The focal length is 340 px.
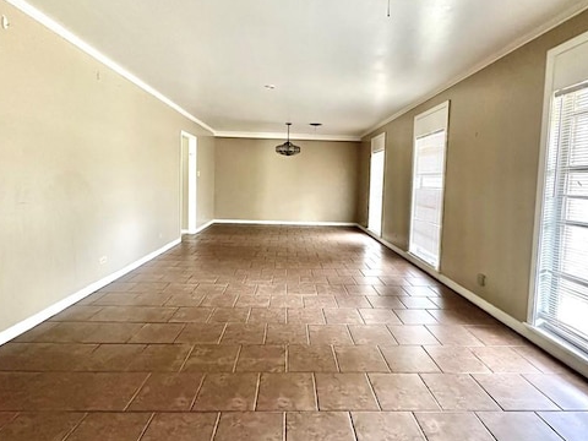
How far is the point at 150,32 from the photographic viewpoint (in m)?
2.89

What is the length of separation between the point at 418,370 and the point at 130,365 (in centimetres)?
191

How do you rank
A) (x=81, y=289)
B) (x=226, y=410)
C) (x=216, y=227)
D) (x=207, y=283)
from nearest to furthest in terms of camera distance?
1. (x=226, y=410)
2. (x=81, y=289)
3. (x=207, y=283)
4. (x=216, y=227)

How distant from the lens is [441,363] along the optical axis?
2.43 m

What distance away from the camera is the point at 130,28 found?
2836mm

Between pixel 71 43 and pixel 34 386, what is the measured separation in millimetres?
2829

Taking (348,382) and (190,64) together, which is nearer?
(348,382)

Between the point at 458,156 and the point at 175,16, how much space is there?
328 centimetres

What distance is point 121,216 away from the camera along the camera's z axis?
4259mm

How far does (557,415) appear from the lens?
1.90 meters

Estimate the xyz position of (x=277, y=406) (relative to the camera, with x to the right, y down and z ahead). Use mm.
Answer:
(-89, 1014, 1951)

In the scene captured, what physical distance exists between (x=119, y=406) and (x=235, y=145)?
8114mm

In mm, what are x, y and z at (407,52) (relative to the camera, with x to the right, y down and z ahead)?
(1091, -1625, 3176)

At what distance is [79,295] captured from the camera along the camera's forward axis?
3.45 meters

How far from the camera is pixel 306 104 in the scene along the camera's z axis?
5604mm

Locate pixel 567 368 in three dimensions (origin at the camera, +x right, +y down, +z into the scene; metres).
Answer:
(1.88, 1.00, 2.38)

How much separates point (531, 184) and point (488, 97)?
112cm

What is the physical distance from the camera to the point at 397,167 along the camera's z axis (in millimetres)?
6246

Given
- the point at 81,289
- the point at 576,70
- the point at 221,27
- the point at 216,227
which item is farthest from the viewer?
the point at 216,227

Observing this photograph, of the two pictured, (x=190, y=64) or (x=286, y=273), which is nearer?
(x=190, y=64)

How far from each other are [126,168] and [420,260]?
4.26 meters

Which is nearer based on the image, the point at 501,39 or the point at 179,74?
the point at 501,39

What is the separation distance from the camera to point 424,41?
2907mm
